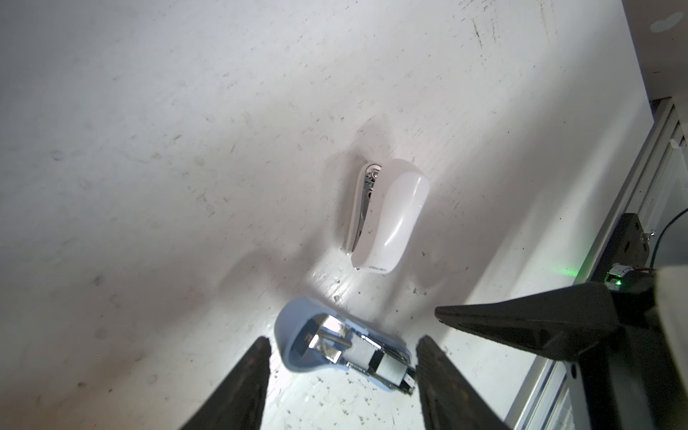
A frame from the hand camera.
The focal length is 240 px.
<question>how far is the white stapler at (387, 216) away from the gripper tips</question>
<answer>around 5.9 cm</answer>
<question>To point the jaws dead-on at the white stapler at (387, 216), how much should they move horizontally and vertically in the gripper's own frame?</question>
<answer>right 2.4 cm / up 3.1 cm</answer>
